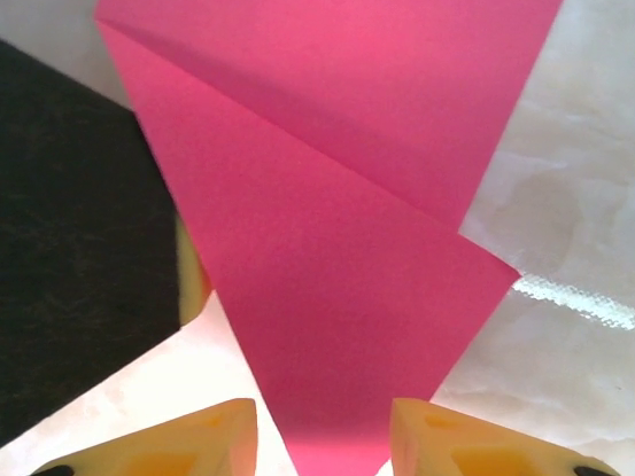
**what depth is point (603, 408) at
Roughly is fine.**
Its depth is about 12 centimeters.

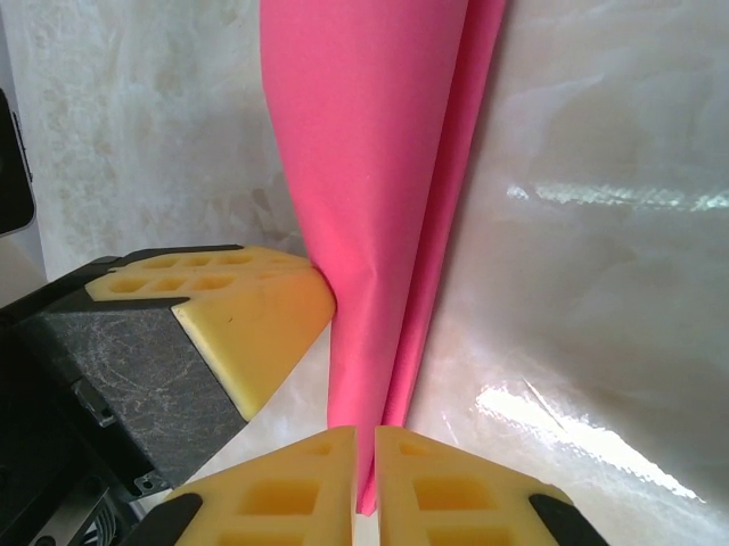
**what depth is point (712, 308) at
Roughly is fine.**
Its depth is about 8 centimeters.

